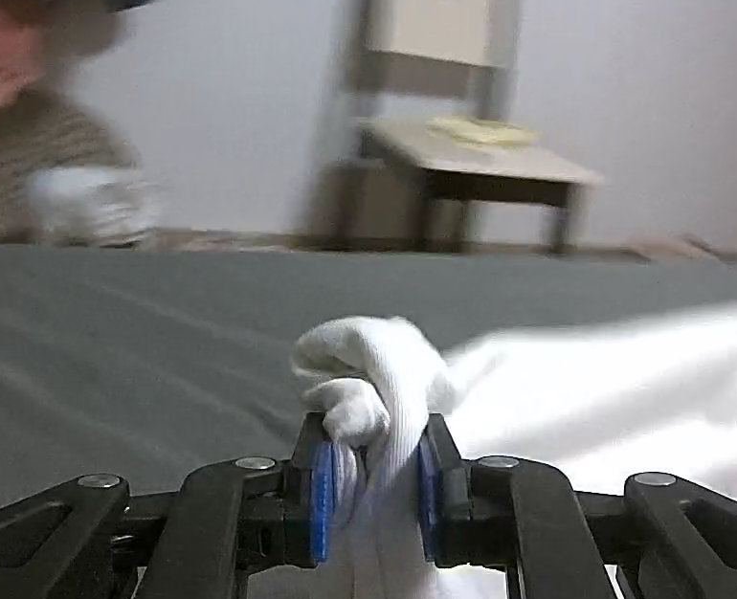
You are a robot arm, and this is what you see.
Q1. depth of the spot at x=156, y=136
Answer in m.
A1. 1.57 m

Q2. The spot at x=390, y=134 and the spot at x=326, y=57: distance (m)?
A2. 0.30 m

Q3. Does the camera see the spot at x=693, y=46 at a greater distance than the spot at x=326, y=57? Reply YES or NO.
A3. YES

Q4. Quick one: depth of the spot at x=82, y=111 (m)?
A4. 1.48 m

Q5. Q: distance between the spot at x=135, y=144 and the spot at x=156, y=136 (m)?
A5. 0.05 m

